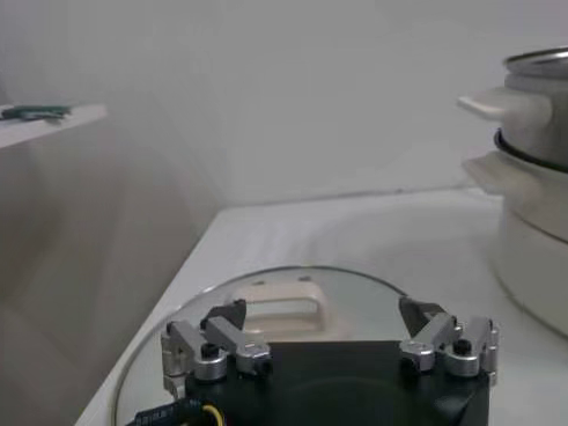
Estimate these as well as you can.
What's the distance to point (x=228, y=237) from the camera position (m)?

The camera is separated from point (x=228, y=237) by 0.588 metres.

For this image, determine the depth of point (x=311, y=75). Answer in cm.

The range from the camera to point (x=311, y=75) is 60.3 centimetres.

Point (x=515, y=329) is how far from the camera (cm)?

From the viewpoint of this photo, point (x=515, y=329) is 32.6 centimetres away.

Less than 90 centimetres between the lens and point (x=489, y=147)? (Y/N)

Y

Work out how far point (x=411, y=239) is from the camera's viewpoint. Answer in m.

The z-distance from the camera to point (x=411, y=239) is 0.506 metres.

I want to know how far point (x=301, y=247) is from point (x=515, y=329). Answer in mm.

The segment joining point (x=301, y=247) and point (x=515, y=329) has a length of 277 millimetres.

